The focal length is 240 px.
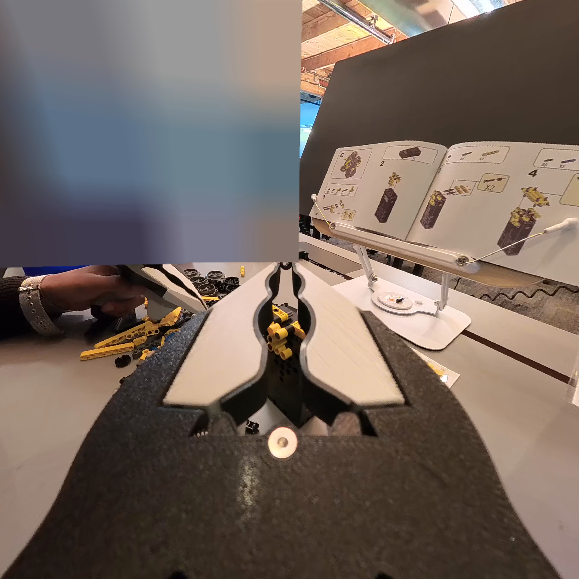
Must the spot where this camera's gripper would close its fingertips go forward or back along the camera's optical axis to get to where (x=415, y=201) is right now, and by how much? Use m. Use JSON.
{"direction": "forward", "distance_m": 0.172}

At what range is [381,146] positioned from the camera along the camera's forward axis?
36.1cm

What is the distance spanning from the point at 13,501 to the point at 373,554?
0.271m

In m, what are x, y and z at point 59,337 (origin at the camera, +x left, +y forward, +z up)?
(0.317, 0.334, -0.067)

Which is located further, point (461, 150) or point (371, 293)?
point (371, 293)

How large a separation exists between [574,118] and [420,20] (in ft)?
14.613

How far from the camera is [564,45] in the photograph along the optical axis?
0.247 metres

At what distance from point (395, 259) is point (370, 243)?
205.9 cm

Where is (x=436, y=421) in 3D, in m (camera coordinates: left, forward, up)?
(-0.036, 0.060, -0.033)

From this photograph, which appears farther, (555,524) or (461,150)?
(461,150)

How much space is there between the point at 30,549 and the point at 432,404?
0.086 meters

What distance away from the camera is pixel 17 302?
30.9 cm

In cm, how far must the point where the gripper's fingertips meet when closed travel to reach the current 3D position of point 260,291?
4.9

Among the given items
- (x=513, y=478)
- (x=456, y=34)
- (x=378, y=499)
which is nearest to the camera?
(x=378, y=499)

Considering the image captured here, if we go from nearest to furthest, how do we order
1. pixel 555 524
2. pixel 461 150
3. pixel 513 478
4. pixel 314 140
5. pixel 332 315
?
pixel 332 315
pixel 555 524
pixel 513 478
pixel 461 150
pixel 314 140

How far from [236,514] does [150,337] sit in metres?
0.342

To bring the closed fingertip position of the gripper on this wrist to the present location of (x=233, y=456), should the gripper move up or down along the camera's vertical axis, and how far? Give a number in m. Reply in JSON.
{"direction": "down", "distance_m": 0.049}

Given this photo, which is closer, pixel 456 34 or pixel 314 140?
pixel 456 34

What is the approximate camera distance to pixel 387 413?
0.062m

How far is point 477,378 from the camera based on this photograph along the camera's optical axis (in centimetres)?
31.0

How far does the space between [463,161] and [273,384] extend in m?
0.338

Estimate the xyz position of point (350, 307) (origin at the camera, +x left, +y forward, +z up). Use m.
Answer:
(-0.025, 0.099, -0.007)

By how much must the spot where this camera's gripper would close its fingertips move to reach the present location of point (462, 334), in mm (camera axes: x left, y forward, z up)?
(-282, 243, -88)

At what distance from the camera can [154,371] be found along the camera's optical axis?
72mm

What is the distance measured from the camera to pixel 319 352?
3.10 inches

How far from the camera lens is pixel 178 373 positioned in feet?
0.235

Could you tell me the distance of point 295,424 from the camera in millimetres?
235
